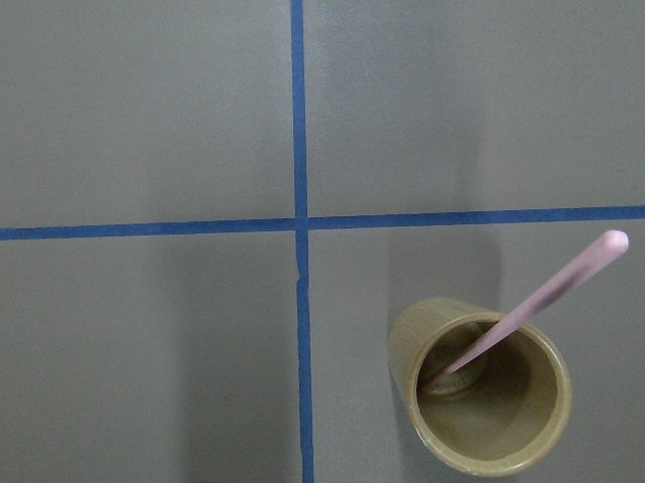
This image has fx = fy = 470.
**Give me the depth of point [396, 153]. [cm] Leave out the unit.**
37.1

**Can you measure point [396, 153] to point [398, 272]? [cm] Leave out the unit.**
9.5

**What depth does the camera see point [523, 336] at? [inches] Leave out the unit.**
9.9

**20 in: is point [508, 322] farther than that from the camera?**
Nope

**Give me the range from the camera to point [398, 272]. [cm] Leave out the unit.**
36.8

